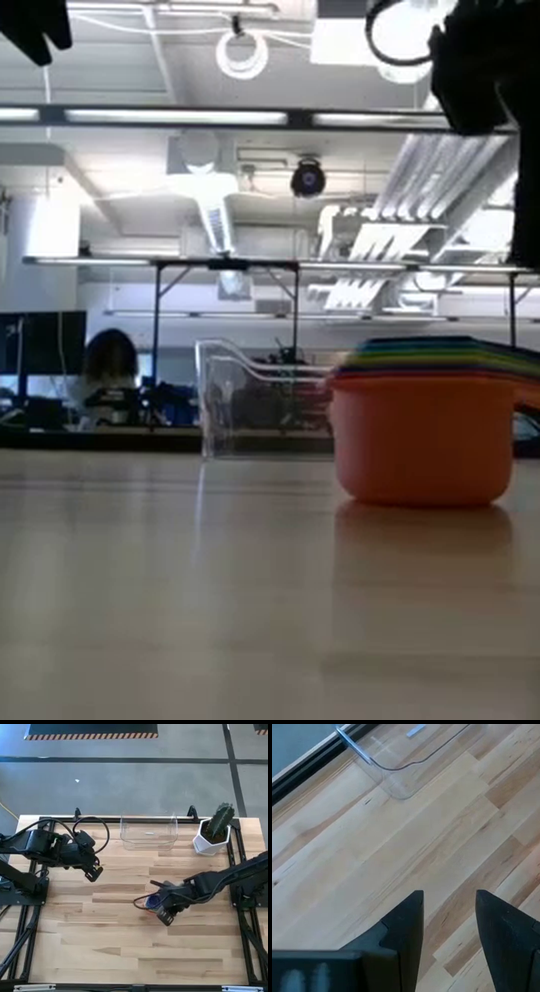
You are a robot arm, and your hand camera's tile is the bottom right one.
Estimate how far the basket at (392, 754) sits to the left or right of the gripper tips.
8.2 centimetres left

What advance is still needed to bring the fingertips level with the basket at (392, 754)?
approximately 38.2 centimetres

